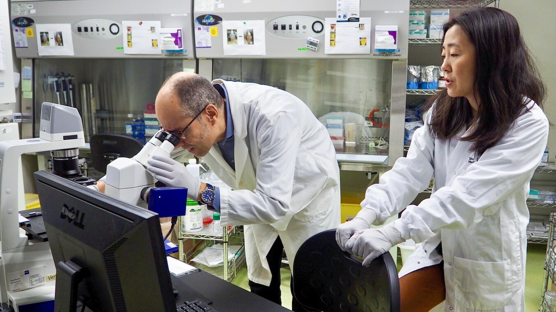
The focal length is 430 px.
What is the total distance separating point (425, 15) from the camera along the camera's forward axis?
270cm

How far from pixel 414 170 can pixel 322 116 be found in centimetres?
170

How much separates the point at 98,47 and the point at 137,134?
2.31 ft

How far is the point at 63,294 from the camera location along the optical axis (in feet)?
2.67

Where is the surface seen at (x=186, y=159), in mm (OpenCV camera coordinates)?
(-616, 21, 2867)

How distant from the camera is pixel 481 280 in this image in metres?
1.30

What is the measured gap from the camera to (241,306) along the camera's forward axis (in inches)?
41.7

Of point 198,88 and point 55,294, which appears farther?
point 198,88

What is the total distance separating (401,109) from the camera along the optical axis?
2.68m

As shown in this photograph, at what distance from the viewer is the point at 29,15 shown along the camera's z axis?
3.09 m

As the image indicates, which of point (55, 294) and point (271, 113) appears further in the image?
point (271, 113)

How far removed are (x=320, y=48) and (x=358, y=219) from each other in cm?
166

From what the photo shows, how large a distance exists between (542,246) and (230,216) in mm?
2960

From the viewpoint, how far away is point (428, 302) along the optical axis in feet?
4.67

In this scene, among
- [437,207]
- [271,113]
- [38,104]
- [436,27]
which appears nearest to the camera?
[437,207]

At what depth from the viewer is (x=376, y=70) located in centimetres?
300

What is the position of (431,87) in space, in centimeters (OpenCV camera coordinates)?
(101, -45, 279)

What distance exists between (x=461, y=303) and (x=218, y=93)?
1042 millimetres

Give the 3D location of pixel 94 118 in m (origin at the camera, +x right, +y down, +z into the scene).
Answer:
(-1.48, -0.31, 3.44)

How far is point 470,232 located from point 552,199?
2.11 meters

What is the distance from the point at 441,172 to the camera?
4.75 ft

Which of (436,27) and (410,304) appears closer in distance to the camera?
(410,304)

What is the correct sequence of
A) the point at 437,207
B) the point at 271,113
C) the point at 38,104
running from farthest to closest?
the point at 38,104 > the point at 271,113 > the point at 437,207
